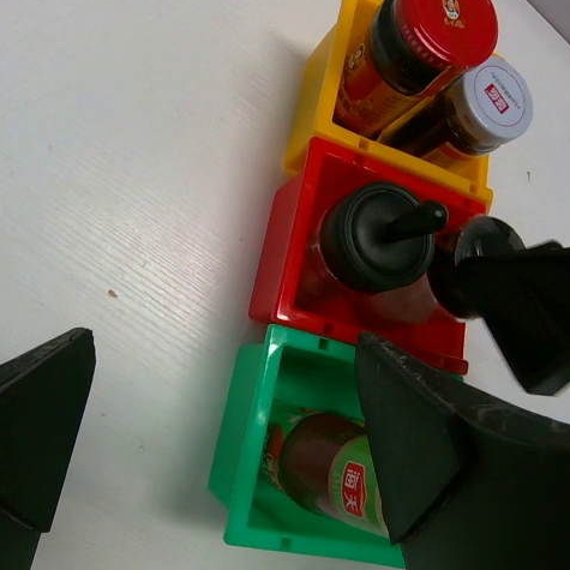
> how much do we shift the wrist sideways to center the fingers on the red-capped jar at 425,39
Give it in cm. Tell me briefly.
Maybe 10.4 centimeters right.
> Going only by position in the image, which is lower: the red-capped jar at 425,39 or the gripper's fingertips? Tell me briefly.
In the image, the gripper's fingertips appear lower than the red-capped jar at 425,39.
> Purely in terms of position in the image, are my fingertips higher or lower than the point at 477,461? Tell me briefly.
The fingertips are higher in the image.
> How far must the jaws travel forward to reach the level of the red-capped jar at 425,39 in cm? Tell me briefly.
18.2 centimeters more.
